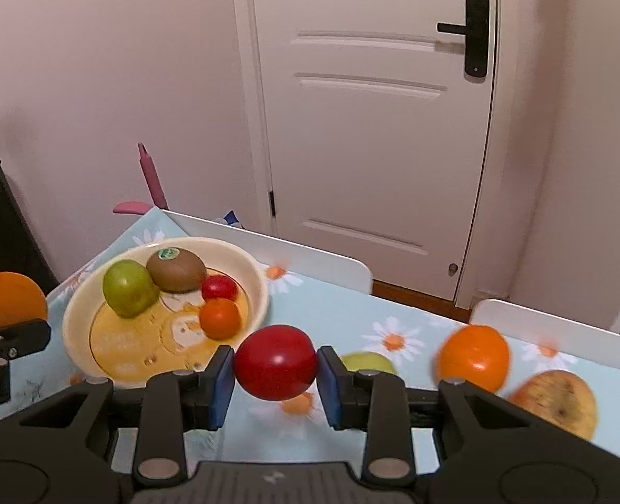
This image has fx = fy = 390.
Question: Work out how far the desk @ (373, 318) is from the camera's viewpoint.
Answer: About 14.2 inches.

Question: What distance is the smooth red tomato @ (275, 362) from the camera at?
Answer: About 5.0 inches.

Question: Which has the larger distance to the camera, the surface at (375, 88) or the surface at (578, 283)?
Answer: The surface at (375, 88).

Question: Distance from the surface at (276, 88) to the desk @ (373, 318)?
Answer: About 43.2 inches.

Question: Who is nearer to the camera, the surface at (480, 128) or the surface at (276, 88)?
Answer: The surface at (480, 128).

